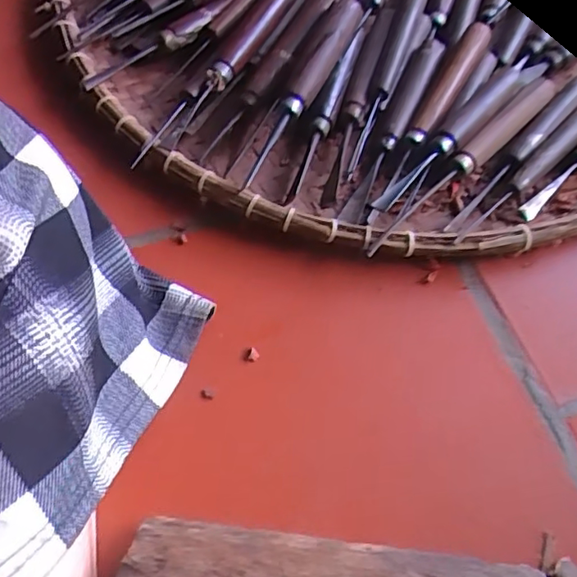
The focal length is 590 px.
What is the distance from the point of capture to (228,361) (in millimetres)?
348

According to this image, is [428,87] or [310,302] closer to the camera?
[310,302]

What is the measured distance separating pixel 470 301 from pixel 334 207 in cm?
10.6

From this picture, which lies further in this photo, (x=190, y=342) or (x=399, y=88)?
(x=399, y=88)

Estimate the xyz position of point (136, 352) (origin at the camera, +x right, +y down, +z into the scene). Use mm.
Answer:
(-81, 34, 312)

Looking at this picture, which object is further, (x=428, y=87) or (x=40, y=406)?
(x=428, y=87)

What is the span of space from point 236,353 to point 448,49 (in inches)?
10.71

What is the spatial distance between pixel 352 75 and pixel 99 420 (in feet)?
0.961

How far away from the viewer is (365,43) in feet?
1.455

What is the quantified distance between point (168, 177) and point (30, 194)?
0.143 metres

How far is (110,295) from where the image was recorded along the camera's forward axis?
315 millimetres

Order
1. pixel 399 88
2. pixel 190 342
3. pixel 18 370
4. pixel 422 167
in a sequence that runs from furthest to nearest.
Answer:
pixel 399 88
pixel 422 167
pixel 190 342
pixel 18 370

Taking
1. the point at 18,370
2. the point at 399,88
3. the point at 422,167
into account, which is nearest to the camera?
the point at 18,370

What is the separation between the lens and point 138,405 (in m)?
0.300

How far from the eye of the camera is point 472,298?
14.70 inches

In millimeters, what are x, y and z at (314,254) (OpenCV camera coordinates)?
(16, -22, 373)

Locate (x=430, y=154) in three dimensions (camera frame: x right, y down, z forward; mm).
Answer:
(92, -87, 382)

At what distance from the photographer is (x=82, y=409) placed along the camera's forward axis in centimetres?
25.2

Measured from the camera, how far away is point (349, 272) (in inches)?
14.53

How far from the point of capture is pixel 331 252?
0.372 metres

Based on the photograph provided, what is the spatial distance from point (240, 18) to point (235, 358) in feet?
0.813

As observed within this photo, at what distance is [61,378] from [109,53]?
0.973 ft

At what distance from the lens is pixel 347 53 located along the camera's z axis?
1.419ft
